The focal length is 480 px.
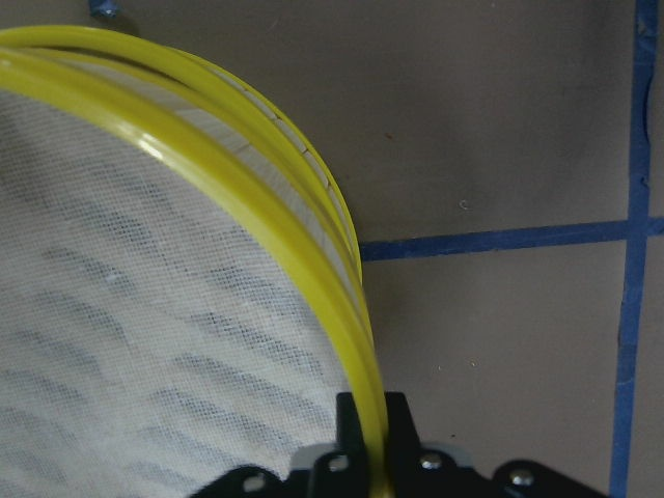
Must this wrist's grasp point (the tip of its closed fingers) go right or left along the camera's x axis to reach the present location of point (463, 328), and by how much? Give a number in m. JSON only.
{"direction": "right", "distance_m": 0.055}

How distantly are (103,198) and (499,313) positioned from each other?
0.19 meters

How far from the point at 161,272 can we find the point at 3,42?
0.08 meters

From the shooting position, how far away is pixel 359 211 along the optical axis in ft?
0.77

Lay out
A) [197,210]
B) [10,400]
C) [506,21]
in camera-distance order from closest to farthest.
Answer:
1. [197,210]
2. [10,400]
3. [506,21]

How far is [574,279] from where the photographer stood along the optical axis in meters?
0.24

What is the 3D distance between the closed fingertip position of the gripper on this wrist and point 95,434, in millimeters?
93

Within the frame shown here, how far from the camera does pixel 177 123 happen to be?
10.6 cm

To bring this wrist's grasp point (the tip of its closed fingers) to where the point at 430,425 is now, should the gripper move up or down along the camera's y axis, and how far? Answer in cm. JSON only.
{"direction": "down", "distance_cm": 3.9}

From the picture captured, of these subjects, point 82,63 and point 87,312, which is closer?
point 82,63

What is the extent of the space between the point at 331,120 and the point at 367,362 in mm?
138

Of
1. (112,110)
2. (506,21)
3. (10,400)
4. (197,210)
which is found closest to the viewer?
(112,110)

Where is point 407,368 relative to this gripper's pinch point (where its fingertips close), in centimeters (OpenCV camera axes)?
(2.7, 0.6, 9.6)

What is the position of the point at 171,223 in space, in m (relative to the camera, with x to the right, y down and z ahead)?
(-0.048, -0.007, 0.142)

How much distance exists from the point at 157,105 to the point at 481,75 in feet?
0.53

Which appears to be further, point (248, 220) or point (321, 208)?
point (321, 208)

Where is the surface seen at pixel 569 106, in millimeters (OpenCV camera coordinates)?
(108, -66, 222)

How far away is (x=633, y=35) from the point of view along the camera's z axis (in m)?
0.21

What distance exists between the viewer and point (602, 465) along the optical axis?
0.880ft

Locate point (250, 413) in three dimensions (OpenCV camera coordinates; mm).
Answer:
(-27, 54, 159)

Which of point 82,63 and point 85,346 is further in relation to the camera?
point 85,346

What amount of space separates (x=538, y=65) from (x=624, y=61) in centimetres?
3.8

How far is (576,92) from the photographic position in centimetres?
22.1

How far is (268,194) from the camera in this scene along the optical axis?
10.9cm

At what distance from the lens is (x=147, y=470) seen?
16.6 centimetres

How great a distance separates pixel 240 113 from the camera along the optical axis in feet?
0.47

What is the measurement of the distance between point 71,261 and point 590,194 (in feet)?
0.73
